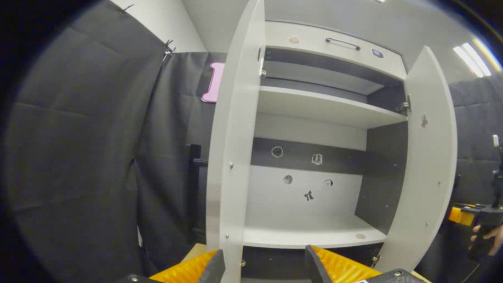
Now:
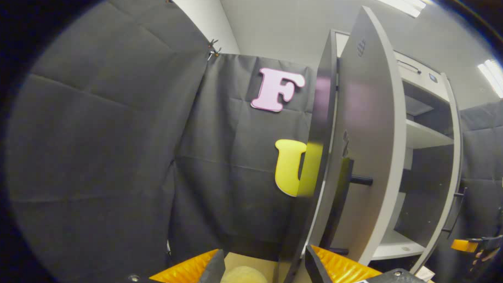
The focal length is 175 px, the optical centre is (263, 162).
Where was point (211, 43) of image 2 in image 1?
[166, 43]
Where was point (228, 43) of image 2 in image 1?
[190, 41]
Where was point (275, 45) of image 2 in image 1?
hidden
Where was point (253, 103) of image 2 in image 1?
[203, 97]
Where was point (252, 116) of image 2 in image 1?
[203, 110]
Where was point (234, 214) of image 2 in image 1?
[193, 206]
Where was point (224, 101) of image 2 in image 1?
[176, 98]
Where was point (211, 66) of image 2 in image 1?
[165, 66]
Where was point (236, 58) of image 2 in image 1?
[189, 56]
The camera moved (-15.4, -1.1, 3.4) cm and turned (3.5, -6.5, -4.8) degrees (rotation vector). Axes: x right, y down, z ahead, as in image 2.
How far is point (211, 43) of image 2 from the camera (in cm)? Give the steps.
Match in image 1: (166, 43)
Lens distortion: too large to triangulate
Depth by eye: about 95.8 cm
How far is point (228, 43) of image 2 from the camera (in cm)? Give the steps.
Match in image 1: (190, 41)
Lens distortion: too large to triangulate
Depth by eye: about 184.9 cm
